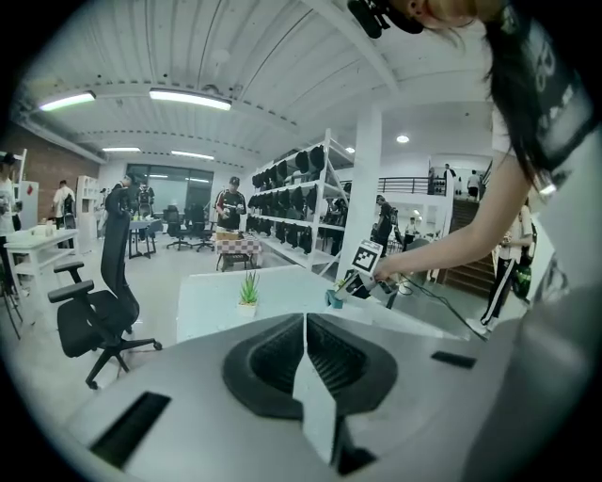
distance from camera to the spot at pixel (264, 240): 7.6 feet
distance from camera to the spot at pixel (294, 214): 6.7 feet
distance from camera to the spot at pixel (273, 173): 6.7 feet
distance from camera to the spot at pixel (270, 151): 11.9 feet
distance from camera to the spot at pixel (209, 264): 7.9 feet
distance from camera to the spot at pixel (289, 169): 6.4 feet
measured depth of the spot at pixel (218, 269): 7.4 feet
